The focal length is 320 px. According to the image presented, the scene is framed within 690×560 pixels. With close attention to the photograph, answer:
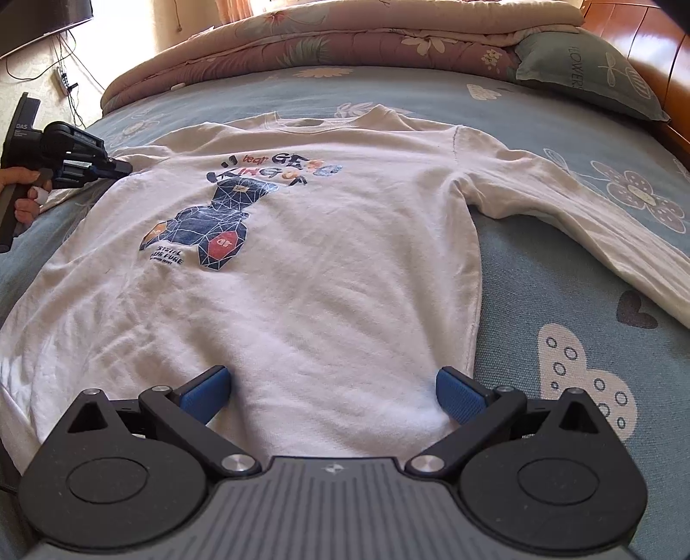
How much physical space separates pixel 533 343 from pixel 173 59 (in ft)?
4.488

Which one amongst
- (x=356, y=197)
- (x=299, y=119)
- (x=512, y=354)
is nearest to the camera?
(x=512, y=354)

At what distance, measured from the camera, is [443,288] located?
0.177 m

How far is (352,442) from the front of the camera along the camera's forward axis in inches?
4.94

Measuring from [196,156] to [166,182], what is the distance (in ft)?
0.227

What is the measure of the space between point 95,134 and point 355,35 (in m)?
0.817

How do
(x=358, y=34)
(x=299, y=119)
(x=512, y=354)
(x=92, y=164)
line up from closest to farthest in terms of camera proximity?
(x=512, y=354), (x=92, y=164), (x=299, y=119), (x=358, y=34)

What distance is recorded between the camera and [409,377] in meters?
0.145

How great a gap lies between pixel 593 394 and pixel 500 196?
160mm

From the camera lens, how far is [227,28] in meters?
0.745

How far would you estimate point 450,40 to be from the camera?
623mm

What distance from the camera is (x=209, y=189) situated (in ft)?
0.929

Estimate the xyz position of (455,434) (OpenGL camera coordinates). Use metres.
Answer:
(0.028, -0.032, -0.066)

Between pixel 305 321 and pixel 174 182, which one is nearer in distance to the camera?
pixel 305 321

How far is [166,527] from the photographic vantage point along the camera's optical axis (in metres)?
0.037

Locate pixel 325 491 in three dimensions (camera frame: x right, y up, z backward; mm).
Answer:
(-1, -36, -51)

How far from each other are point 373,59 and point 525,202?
2.521 ft

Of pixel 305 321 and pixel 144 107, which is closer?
pixel 305 321

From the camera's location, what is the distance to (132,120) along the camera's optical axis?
644 millimetres

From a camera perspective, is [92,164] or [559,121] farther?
[559,121]

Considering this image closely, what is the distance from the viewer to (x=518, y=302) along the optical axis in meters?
0.172

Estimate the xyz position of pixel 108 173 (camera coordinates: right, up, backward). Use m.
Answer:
(-0.292, 0.158, -0.318)

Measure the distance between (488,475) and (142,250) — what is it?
10.59 inches
